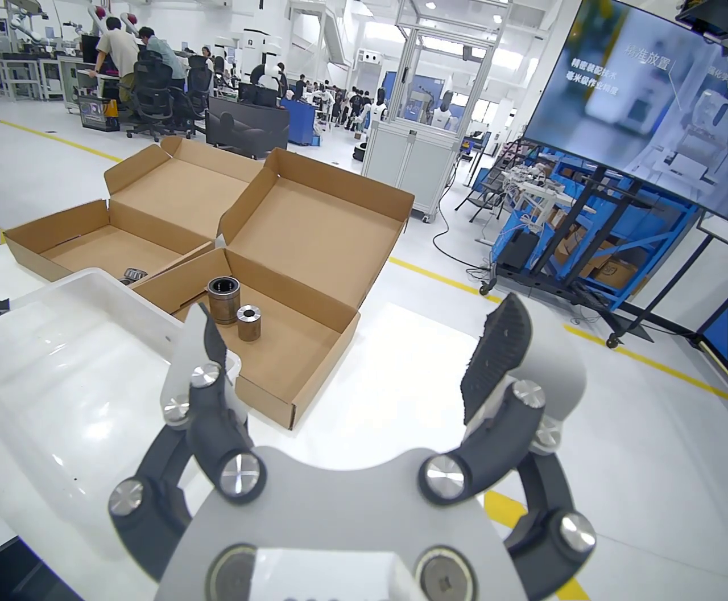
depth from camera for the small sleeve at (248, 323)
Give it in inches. 17
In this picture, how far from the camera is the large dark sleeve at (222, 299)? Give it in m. 0.44
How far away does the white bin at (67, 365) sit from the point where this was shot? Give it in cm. 36
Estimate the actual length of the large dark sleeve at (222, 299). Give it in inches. 3
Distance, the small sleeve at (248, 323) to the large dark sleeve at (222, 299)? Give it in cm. 6
